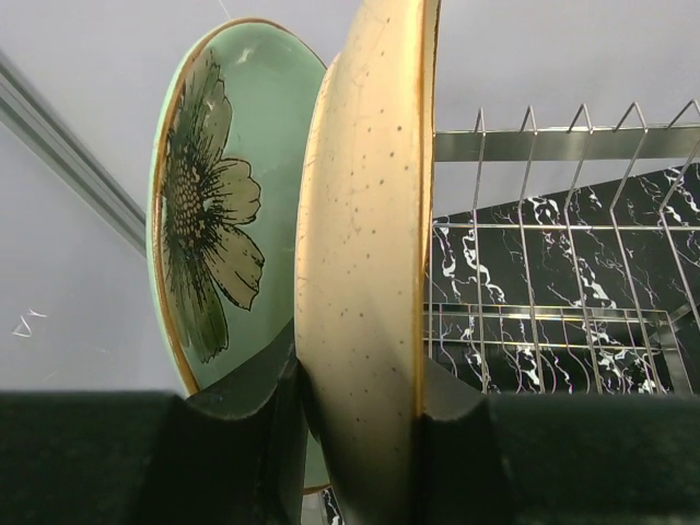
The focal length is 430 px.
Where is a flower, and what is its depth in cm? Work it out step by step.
Position in the image: (210, 194)
Opposite edges: (200, 55), (218, 352)
Size in the image = sqrt((218 - 200)**2 + (352 - 55)**2) = 298 px
True size ~ 9.3 cm
Distance = focal length * true size / size in the image = 430 * 9.3 / 298 = 13.4 cm
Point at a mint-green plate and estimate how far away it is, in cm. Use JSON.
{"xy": [234, 125], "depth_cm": 16.0}
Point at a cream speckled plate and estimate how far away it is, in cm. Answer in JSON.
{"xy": [363, 226], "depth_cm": 8.1}
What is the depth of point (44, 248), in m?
0.40
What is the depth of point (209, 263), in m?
0.14
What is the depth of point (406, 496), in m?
0.07
